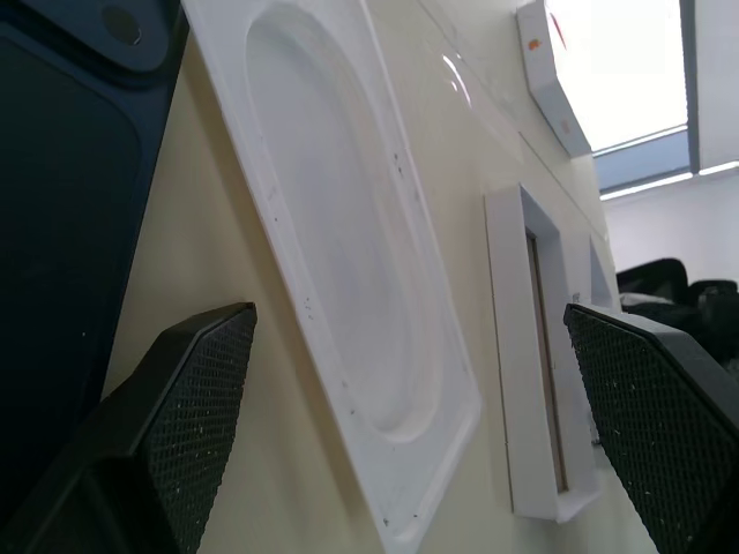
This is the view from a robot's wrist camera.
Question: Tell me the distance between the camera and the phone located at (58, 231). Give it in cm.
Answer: 7.3

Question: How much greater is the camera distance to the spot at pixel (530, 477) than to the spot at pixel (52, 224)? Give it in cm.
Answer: 15.7

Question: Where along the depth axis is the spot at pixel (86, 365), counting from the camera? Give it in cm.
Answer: 7.1

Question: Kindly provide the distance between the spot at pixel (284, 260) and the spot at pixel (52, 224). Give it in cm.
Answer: 5.3

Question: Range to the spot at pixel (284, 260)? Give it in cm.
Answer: 11.6

